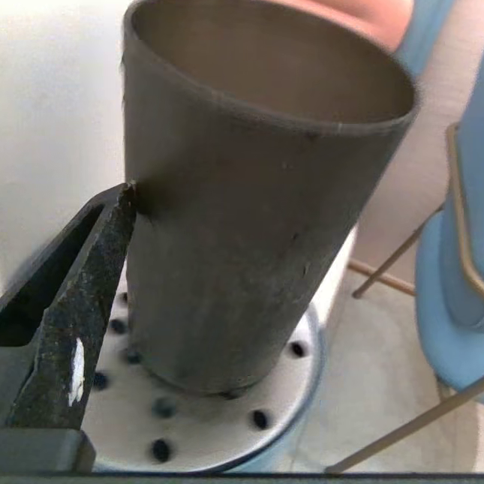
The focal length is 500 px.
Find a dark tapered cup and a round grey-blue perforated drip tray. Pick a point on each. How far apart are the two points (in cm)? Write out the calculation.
Dark tapered cup: pixel (242, 229), depth ≈ 13.0 cm
Round grey-blue perforated drip tray: pixel (212, 431), depth ≈ 18.1 cm
Offset in the image plane ≈ 7.7 cm
Depth offset = 18.1 − 13.0 = 5.1 cm
Straight-line distance = √(offset in the image plane² + depth offset²) = √(7.7² + 5.1²) = 9.2 cm
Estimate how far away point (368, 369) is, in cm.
126.3
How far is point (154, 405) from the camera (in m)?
0.183
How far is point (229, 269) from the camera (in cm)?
14.1
